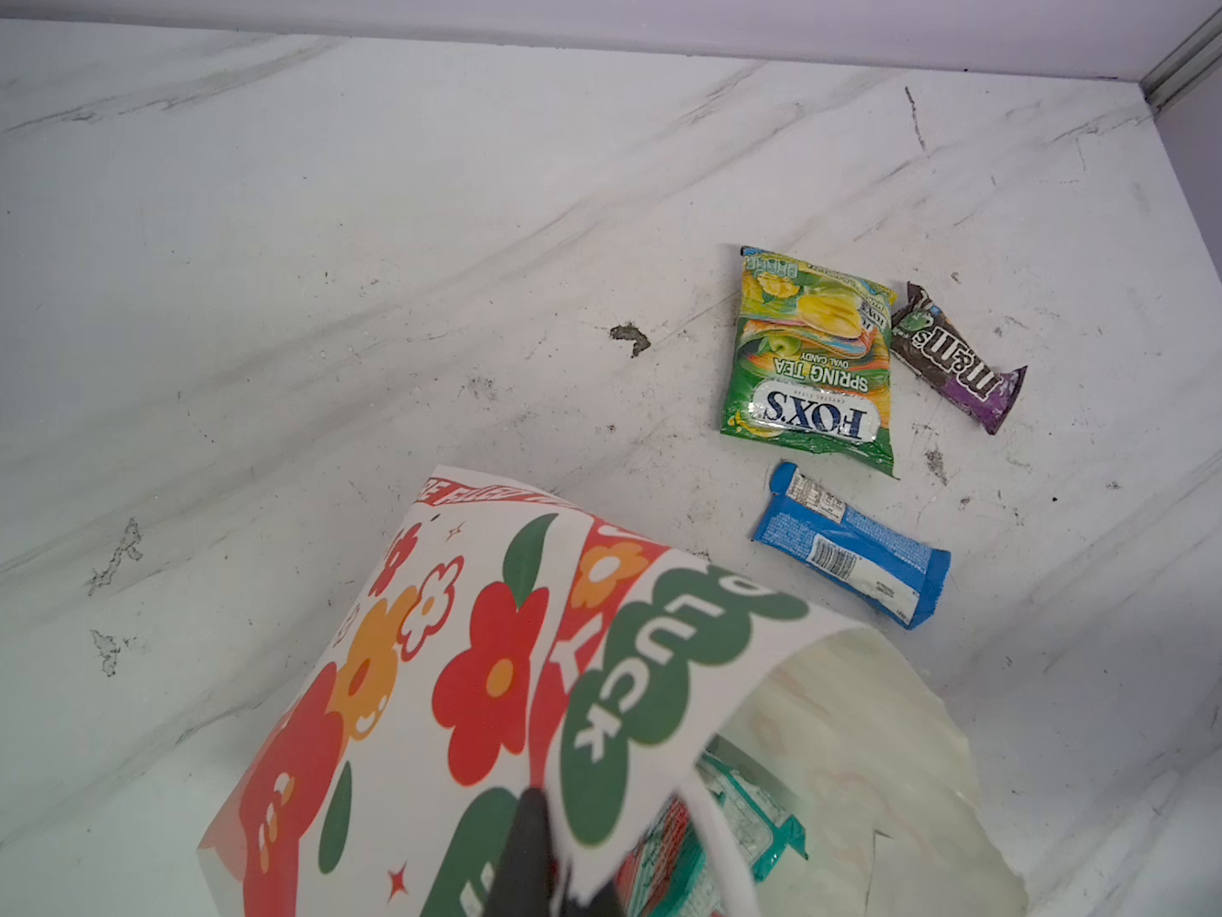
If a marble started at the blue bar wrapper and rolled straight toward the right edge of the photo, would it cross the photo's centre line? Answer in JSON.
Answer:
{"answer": "no"}
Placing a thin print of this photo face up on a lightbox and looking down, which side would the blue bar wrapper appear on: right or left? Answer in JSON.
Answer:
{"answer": "right"}
